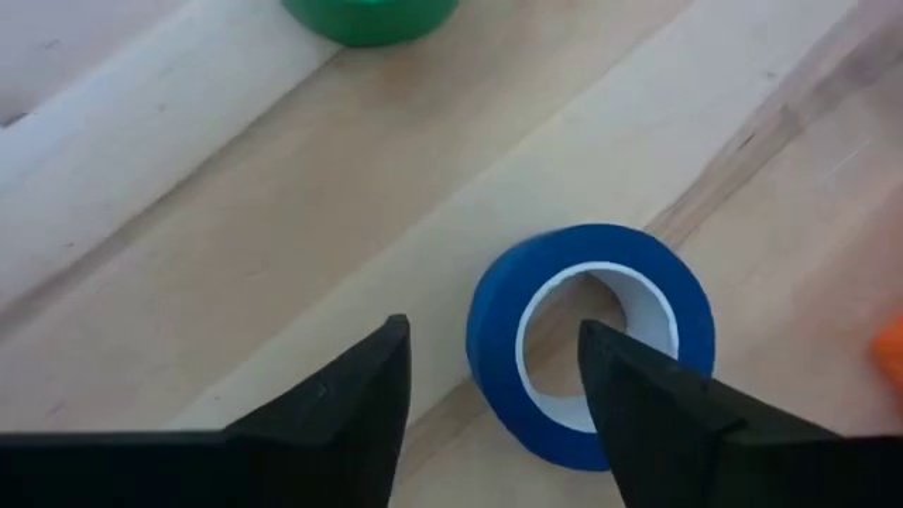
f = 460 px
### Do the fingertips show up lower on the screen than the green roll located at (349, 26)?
Yes.

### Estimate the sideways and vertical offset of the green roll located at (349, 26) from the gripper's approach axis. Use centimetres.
It's 4.3 centimetres left and 7.5 centimetres up.

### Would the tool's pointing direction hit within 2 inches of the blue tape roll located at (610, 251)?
Yes.

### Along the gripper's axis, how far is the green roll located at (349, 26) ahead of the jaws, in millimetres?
About 57 millimetres, forward only.

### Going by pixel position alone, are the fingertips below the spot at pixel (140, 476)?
No.

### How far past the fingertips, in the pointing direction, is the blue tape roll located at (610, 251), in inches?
0.6 inches or so.

